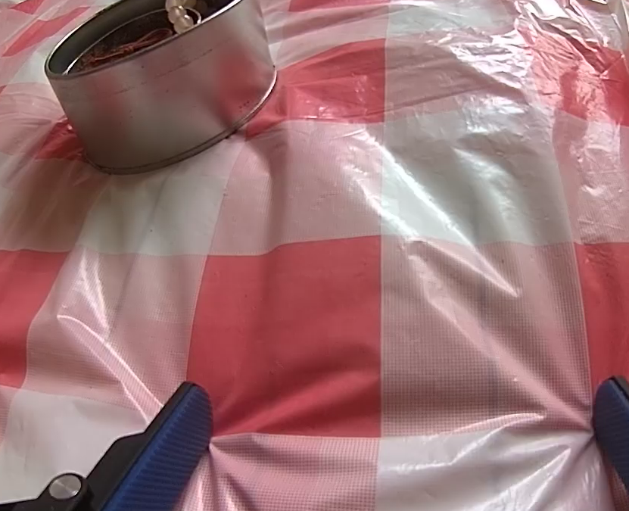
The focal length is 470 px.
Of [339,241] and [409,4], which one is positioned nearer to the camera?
[339,241]

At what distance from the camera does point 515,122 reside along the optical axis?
141mm

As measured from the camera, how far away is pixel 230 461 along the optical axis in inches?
4.06

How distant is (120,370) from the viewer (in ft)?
0.40

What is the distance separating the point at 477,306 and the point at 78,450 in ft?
0.36

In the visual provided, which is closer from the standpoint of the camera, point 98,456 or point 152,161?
point 98,456

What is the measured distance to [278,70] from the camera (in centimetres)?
19.6

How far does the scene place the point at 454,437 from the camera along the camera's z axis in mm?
96

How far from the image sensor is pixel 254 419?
0.11m

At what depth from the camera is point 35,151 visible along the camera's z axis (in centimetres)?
19.2

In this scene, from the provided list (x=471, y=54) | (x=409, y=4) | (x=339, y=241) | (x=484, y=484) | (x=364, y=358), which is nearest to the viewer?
(x=484, y=484)

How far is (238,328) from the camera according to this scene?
12.4 centimetres

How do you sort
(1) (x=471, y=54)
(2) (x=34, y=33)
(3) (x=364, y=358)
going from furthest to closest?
(2) (x=34, y=33) → (1) (x=471, y=54) → (3) (x=364, y=358)

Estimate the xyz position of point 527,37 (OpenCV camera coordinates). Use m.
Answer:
(0.086, -0.093, 0.166)

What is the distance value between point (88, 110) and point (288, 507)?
0.15 m

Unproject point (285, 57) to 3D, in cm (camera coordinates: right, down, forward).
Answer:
(-1.6, -9.1, 20.3)

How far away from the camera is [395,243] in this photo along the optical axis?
12.6 centimetres

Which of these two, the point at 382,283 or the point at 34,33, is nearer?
the point at 382,283

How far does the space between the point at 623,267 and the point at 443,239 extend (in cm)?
5.2

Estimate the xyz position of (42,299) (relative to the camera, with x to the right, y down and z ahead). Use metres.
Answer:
(-0.093, 0.014, 0.138)

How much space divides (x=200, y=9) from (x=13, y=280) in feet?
0.48

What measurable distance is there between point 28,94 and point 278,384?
221mm

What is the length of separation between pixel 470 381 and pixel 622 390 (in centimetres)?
3.6
